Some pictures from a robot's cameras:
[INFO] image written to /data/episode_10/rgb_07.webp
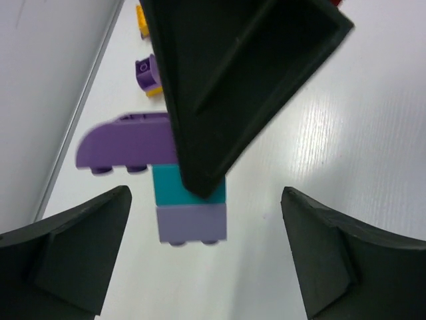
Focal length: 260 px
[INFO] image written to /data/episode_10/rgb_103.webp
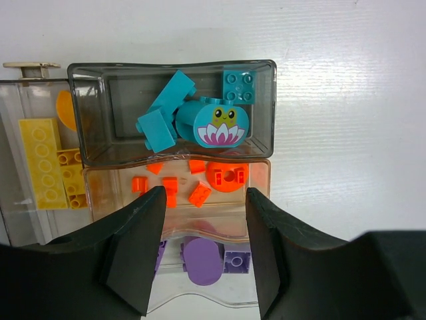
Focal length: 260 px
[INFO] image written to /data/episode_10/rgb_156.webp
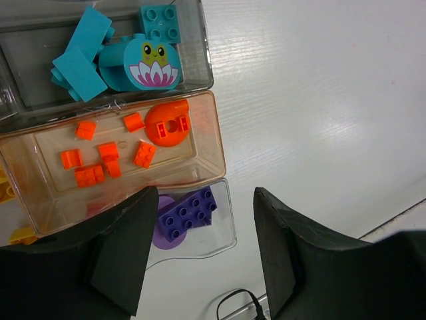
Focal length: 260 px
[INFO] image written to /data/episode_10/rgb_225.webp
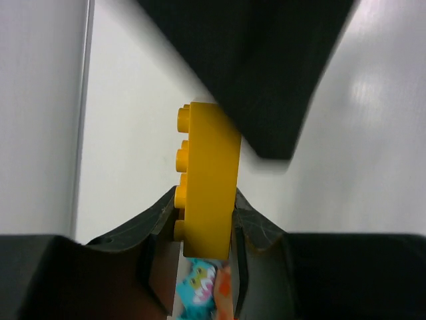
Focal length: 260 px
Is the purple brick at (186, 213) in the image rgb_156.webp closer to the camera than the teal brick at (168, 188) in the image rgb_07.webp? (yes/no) no
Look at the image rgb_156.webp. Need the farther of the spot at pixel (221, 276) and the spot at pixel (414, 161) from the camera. the spot at pixel (414, 161)
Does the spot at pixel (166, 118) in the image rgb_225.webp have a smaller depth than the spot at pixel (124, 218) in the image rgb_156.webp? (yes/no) no
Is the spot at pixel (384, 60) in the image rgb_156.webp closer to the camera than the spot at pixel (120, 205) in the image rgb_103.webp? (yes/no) no
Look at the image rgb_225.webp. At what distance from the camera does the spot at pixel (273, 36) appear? 2.6 in
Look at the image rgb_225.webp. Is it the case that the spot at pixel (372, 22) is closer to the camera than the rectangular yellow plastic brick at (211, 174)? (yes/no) no
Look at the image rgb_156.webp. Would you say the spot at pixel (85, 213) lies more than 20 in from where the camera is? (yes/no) no
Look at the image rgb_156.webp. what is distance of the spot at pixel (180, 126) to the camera 10.2 in
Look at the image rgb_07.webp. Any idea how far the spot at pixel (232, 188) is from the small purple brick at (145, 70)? 9.9 in
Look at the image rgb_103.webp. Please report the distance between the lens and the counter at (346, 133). 11.5 in
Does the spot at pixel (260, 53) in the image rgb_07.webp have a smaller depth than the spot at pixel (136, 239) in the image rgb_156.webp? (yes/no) yes
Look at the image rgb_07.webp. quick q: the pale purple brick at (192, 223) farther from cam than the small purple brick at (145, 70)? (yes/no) no
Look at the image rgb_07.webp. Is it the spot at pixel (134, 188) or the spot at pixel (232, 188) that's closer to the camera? the spot at pixel (232, 188)
